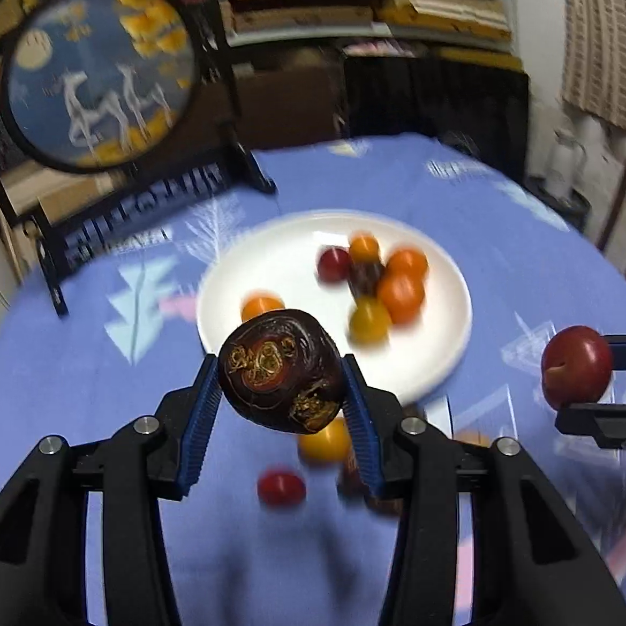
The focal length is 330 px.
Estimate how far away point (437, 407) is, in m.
0.226
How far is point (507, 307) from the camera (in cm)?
28.6
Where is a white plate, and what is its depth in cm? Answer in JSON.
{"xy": [276, 259], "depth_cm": 37.1}
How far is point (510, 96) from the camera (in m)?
1.041
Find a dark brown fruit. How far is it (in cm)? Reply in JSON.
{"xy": [281, 378], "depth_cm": 10.0}
